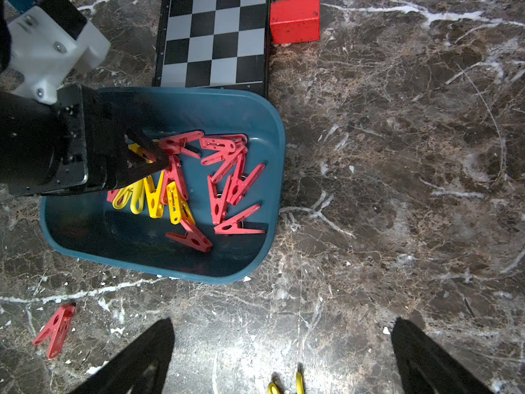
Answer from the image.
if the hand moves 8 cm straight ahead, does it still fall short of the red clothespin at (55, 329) Yes.
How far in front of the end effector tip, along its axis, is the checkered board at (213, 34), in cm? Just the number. 26.2
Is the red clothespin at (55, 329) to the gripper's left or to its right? left
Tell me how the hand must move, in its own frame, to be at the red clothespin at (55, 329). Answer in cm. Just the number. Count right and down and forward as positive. -26.8, 15.3, 10.6
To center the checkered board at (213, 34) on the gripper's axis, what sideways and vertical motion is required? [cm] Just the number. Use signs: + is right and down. -8.5, -13.8
